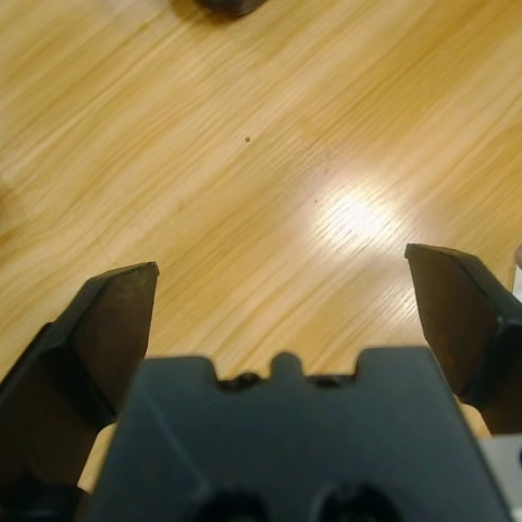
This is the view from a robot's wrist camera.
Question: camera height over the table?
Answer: 0.247 meters.

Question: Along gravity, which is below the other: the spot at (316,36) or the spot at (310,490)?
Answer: The spot at (316,36).

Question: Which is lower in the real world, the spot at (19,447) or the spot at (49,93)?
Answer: The spot at (49,93).

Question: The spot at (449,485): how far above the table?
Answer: 0.211 meters.

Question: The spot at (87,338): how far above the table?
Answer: 0.162 meters.

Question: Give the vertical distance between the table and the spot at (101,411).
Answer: 0.156 meters.

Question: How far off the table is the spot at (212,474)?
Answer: 0.205 meters.

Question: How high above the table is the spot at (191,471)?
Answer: 0.204 meters.

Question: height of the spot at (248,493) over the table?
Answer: 0.207 meters.

